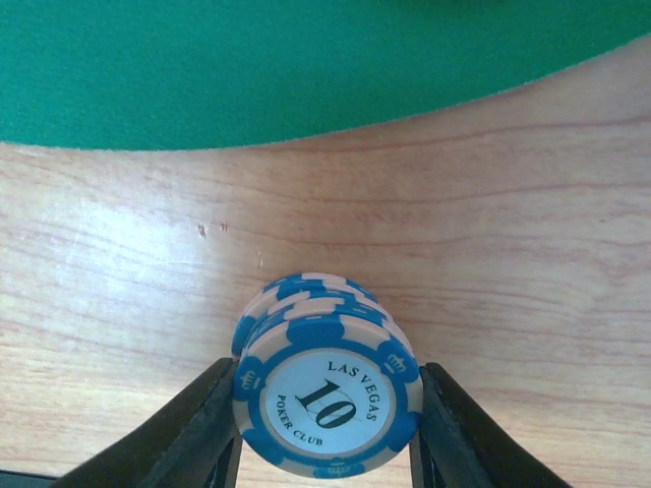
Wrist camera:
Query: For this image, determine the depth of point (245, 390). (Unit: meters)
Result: 0.079 meters
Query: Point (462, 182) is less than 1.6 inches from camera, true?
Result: no
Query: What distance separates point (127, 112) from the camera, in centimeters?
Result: 8.2 centimeters
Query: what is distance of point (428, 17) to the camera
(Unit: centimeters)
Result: 7.7 centimeters
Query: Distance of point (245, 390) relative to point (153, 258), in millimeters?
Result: 39 millimeters
